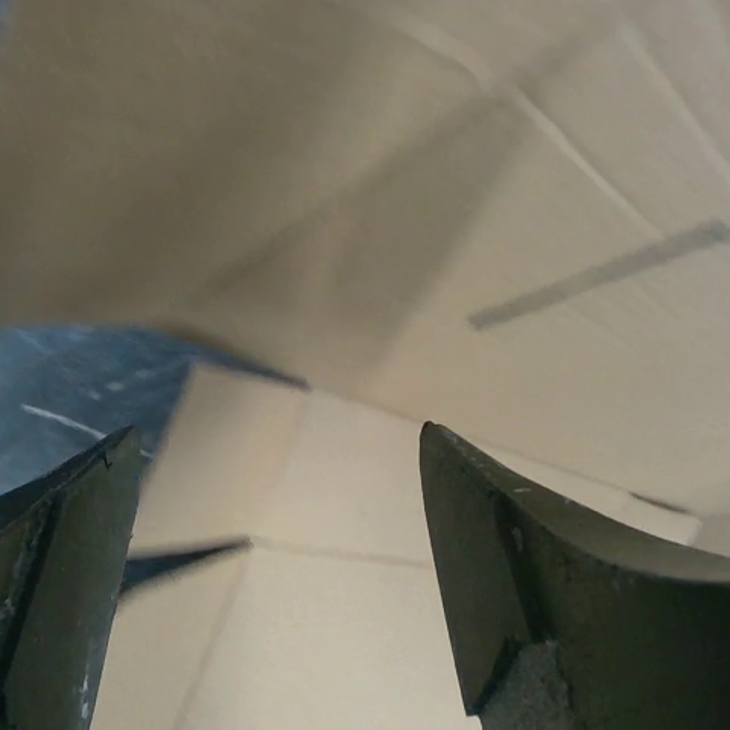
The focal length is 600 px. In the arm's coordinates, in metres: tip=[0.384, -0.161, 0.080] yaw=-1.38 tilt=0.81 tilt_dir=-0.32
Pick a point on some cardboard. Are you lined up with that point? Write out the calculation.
Cardboard: pixel (306, 630)
Going straight down, the gripper lands at: (191, 391)
Error right in the picture ≈ 0.046 m
Error up in the picture ≈ -0.109 m
Picture right, in the arm's axes = (cos(yaw), sin(yaw)) = (cos(-1.38), sin(-1.38)) = (0.190, -0.982)
Picture up, in the arm's axes = (-sin(yaw), cos(yaw)) = (0.982, 0.190)
Move = error right · picture right + error up · picture up = 0.046 · (0.190, -0.982) + (-0.109) · (0.982, 0.190) = (-0.098, -0.066) m
Goal = tip + move = (0.384, -0.161) + (-0.098, -0.066) = (0.286, -0.227) m
Distance to move = √((-0.098)² + (-0.066)²) = 0.118 m
Lined up (within 0.02 m)? 0.118 ≥ 0.02, so no
